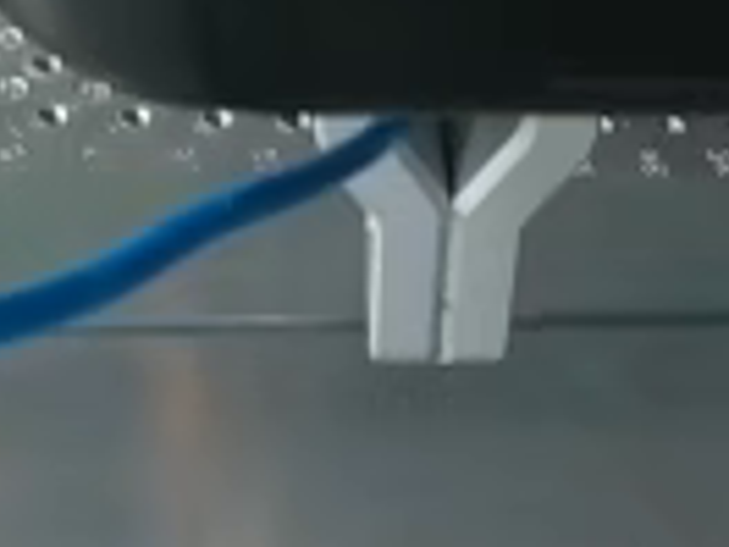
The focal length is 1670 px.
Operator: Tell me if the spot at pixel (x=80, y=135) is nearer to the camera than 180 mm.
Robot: no
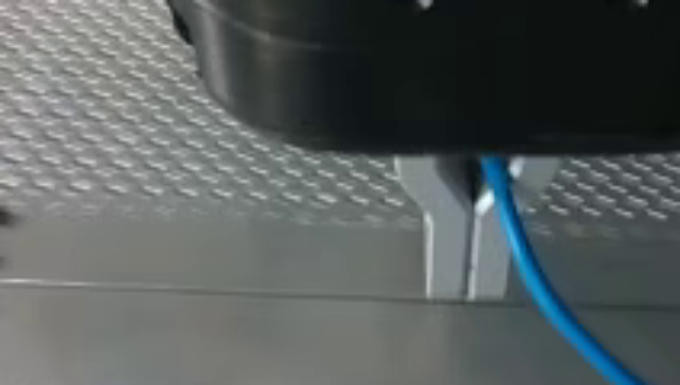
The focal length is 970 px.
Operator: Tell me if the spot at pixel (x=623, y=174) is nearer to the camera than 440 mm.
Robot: no
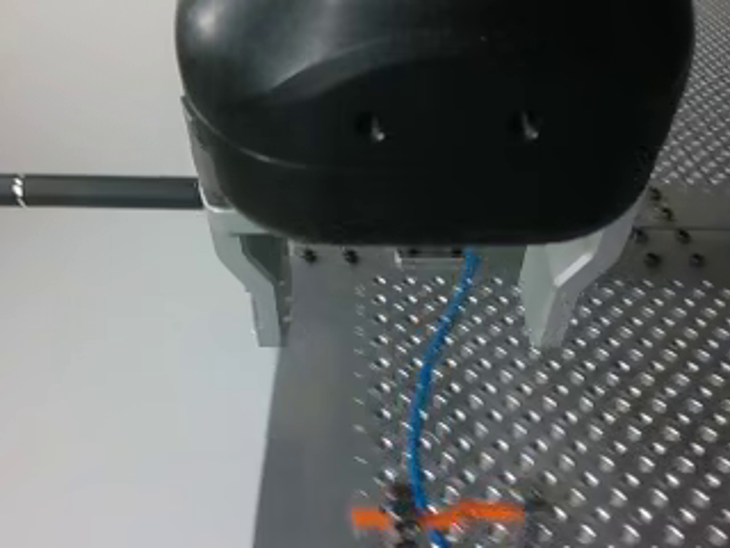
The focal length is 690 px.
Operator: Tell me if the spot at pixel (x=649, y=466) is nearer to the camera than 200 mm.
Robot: no
